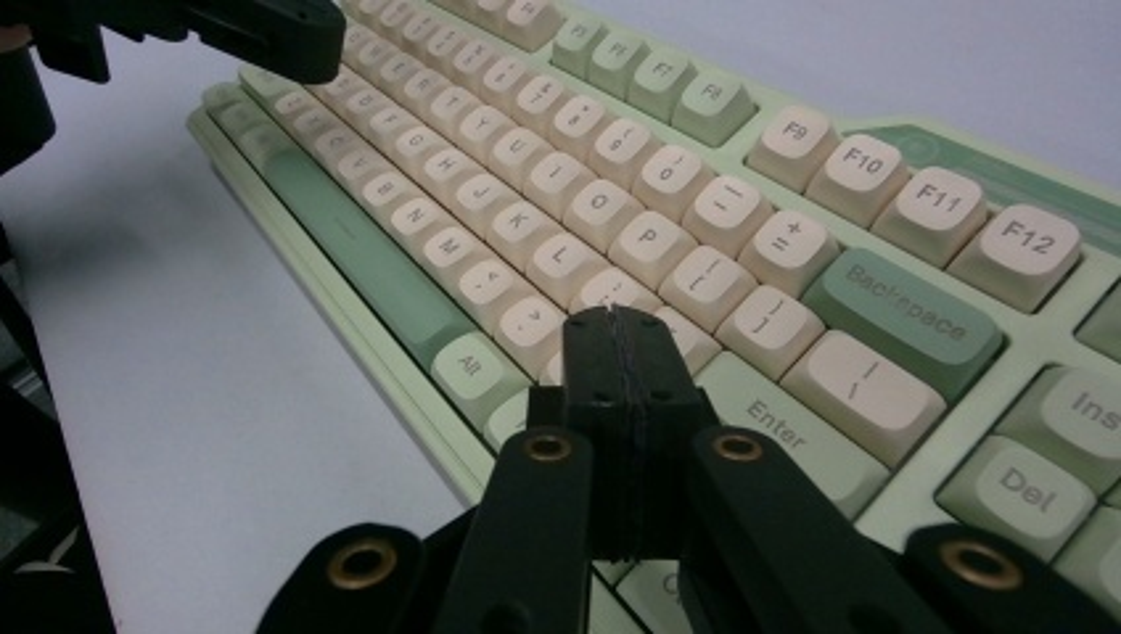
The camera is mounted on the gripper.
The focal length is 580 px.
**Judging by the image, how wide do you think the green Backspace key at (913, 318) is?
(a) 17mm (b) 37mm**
(a) 17mm

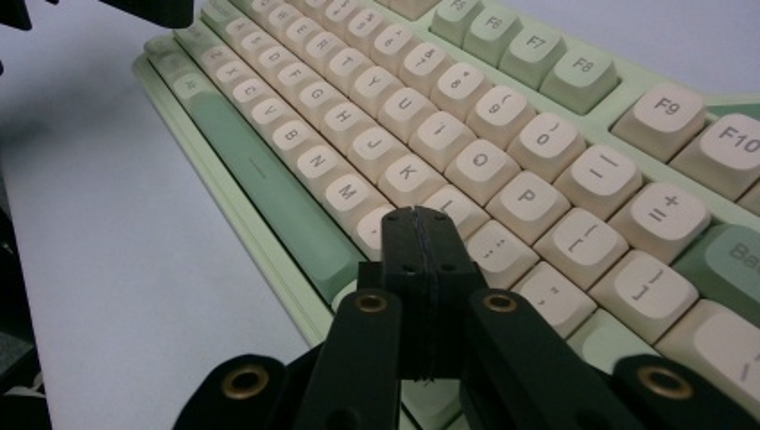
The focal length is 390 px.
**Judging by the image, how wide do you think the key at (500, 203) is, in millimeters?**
17mm

